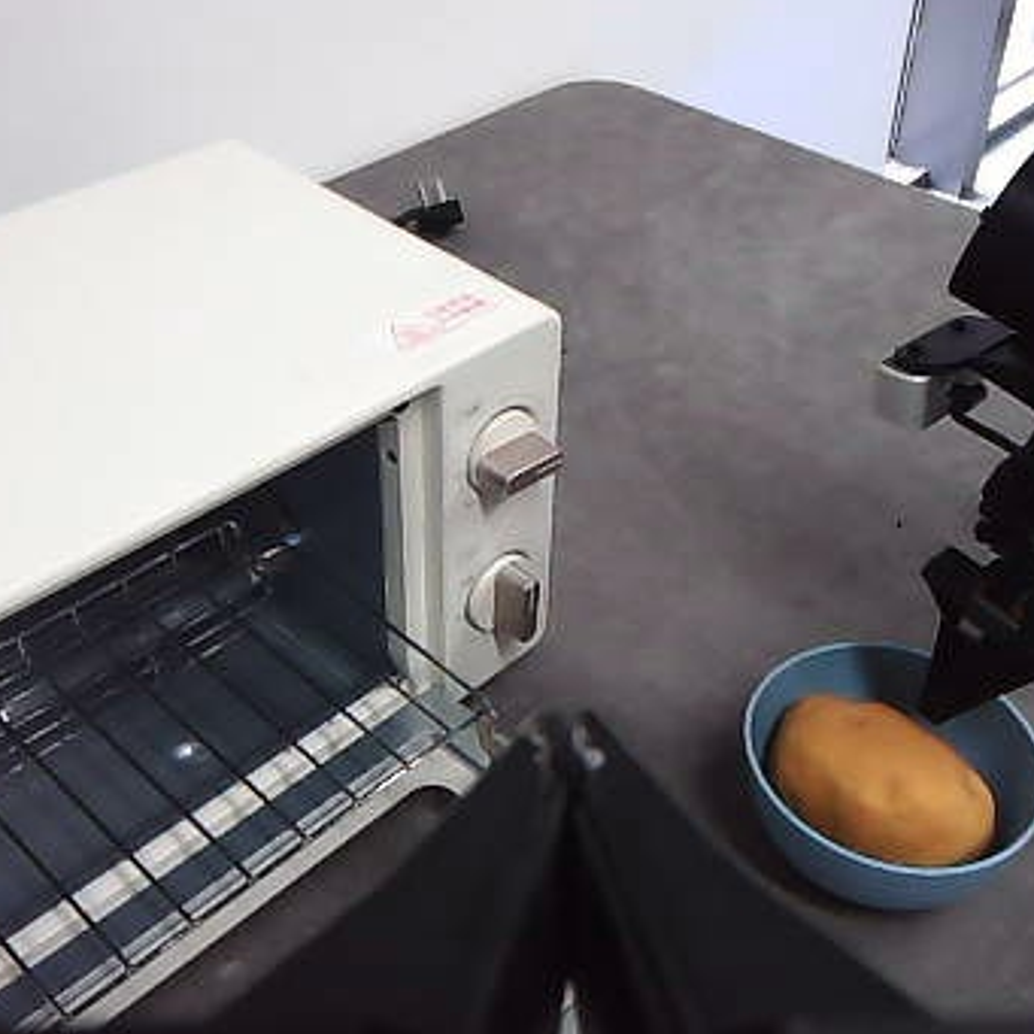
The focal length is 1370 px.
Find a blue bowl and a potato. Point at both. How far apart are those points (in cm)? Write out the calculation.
Blue bowl: at (990, 735), depth ~ 58.1 cm
Potato: at (868, 774), depth ~ 55.4 cm
Offset across the image ~ 5.8 cm
Depth offset = 58.1 - 55.4 = 2.7 cm
Total distance = sqrt(offset across the image**2 + depth offset**2) = sqrt(5.8**2 + 2.7**2) = 6.4 cm
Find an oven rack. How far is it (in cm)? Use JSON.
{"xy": [7, 844], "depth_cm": 52.6}
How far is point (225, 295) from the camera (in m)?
0.523
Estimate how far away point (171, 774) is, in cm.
54.7
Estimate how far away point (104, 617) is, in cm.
59.2
